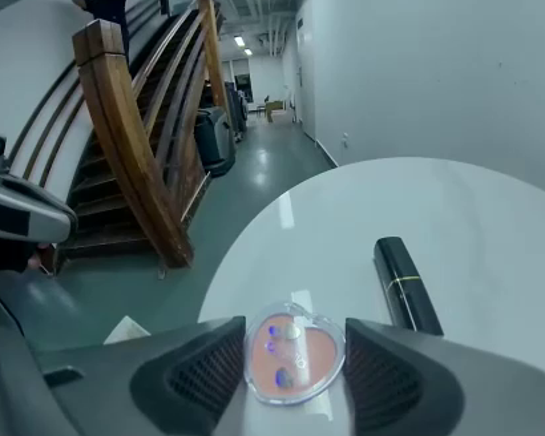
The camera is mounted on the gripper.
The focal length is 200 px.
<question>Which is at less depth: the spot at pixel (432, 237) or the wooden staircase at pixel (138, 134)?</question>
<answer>The spot at pixel (432, 237).</answer>
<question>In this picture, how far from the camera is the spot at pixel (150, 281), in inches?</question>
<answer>46.3 in.</answer>
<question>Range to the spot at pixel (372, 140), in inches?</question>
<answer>43.2 in.</answer>
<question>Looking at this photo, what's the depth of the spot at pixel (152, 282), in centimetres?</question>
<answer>116.6 cm.</answer>
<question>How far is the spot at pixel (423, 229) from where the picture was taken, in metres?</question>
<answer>0.157 m.</answer>
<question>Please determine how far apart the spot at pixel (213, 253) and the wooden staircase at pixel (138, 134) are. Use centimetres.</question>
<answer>82.1 cm.</answer>
